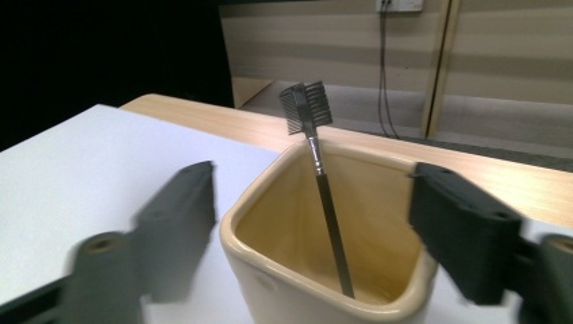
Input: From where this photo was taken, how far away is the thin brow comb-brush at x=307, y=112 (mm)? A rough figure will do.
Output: Depth: 159 millimetres.
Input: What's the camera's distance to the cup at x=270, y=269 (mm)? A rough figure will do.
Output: 101 millimetres or so.
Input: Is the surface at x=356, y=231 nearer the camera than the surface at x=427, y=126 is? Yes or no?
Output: yes
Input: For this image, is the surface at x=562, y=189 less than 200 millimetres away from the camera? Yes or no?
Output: no
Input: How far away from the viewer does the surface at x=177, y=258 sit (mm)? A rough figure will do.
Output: About 70 millimetres from the camera.
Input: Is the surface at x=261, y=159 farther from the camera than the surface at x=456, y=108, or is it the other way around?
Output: My answer is the surface at x=456, y=108.
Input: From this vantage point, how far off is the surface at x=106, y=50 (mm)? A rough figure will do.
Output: It's 897 millimetres away.
